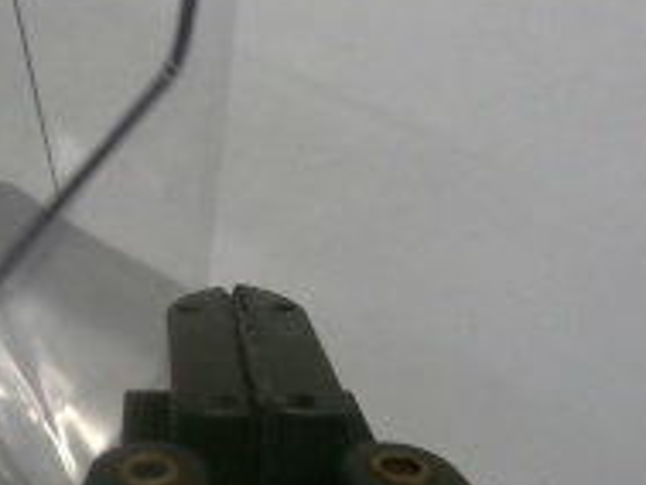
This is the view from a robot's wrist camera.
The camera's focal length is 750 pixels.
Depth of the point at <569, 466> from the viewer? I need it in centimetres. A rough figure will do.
17
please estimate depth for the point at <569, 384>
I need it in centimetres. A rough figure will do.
18
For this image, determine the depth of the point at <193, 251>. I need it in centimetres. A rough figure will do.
18
